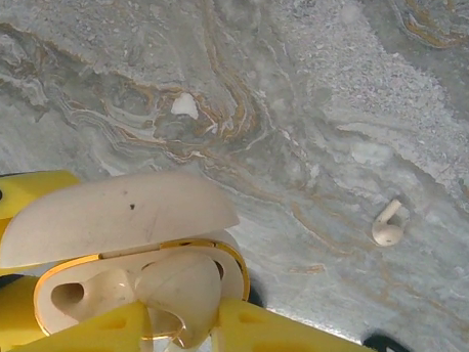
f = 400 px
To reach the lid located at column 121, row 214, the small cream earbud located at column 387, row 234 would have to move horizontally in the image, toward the left.
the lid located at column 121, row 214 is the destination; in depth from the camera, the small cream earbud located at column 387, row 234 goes closer
